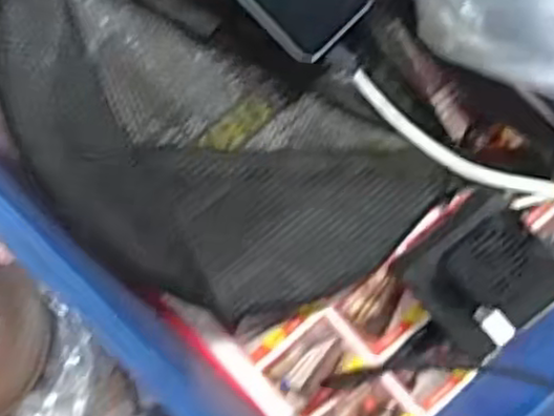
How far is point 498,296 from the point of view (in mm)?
426

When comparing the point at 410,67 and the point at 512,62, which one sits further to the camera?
the point at 410,67

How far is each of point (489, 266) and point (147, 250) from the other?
193mm

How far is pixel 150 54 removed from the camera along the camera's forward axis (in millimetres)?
409

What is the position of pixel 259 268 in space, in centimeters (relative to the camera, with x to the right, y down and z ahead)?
(-1.1, 3.5, 42.4)

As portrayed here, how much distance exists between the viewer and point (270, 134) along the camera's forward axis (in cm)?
43.4

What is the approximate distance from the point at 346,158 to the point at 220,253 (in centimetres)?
9.6

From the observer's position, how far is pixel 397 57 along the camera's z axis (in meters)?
0.43

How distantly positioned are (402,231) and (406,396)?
0.348ft

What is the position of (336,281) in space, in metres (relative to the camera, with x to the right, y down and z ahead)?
(0.034, 0.043, 0.435)

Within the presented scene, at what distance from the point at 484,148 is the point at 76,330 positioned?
26.7cm

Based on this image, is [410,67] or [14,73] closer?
[14,73]

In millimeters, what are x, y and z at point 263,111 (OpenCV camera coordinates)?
(-9, -58, 433)

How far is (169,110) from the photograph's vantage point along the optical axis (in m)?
0.41

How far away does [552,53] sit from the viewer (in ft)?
1.22

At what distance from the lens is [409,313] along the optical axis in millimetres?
464

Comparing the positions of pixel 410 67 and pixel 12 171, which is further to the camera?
pixel 410 67

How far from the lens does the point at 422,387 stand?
0.47 meters

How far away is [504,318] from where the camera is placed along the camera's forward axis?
0.43 meters

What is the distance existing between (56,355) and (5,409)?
42mm

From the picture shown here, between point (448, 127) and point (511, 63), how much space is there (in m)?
0.07
